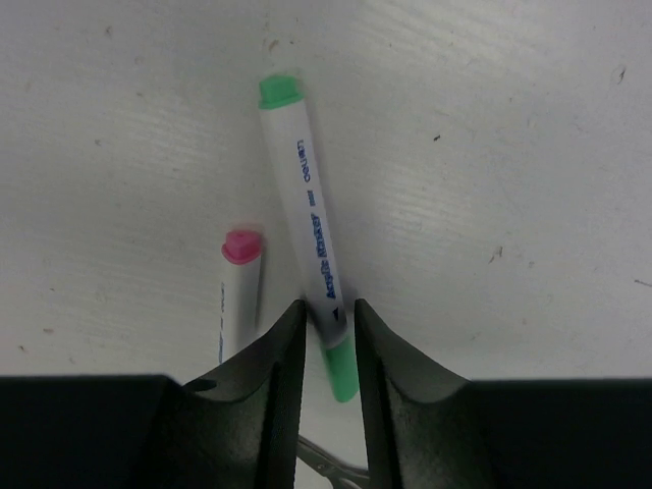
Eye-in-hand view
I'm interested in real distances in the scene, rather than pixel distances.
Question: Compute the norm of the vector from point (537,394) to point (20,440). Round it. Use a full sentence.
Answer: In the real scene, point (537,394) and point (20,440) are separated by 0.04 meters, point to point.

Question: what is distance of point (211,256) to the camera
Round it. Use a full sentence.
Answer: The camera sees point (211,256) at a depth of 0.14 meters.

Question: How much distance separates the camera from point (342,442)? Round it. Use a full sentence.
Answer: Measured from the camera, point (342,442) is 0.19 meters away.

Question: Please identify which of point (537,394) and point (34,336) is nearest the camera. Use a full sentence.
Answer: Of point (537,394) and point (34,336), the camera is closer to point (537,394).

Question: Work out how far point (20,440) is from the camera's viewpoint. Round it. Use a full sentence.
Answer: The distance from the camera to point (20,440) comes out to 0.03 meters.

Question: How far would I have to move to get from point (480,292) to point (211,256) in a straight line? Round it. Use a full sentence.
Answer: The real-world distance between point (480,292) and point (211,256) is approximately 0.10 meters.

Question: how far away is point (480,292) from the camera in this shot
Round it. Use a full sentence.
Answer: Along the camera's viewing axis, point (480,292) is 0.15 meters out.

